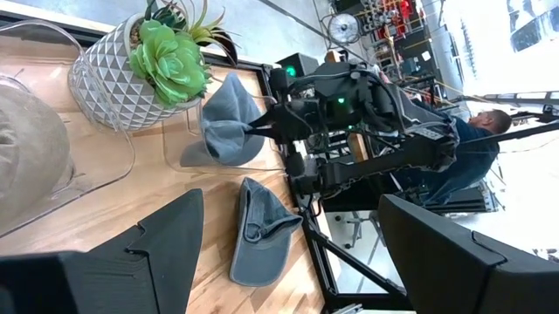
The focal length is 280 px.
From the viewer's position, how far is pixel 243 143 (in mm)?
549

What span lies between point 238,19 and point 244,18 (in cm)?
10.6

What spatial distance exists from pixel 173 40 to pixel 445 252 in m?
0.367

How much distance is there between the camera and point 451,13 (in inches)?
178.33

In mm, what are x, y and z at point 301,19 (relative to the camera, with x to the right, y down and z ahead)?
(292, -2000, 4020)

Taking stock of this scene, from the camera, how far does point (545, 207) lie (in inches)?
138.47

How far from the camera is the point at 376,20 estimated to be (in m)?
4.994

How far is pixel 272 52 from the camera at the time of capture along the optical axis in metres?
2.978

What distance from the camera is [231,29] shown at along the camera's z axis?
2387 mm

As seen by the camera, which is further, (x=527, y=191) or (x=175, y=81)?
(x=527, y=191)

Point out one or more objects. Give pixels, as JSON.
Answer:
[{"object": "person", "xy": [489, 126]}]

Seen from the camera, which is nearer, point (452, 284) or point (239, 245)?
point (452, 284)

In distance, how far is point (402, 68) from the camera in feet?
16.264

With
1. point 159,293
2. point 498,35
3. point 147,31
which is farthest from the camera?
point 498,35

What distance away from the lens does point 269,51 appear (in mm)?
2922

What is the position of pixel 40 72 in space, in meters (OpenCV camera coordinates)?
(-0.308, -0.111, 0.358)

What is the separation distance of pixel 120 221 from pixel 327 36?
5076mm

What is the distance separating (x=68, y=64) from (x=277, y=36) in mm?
3083
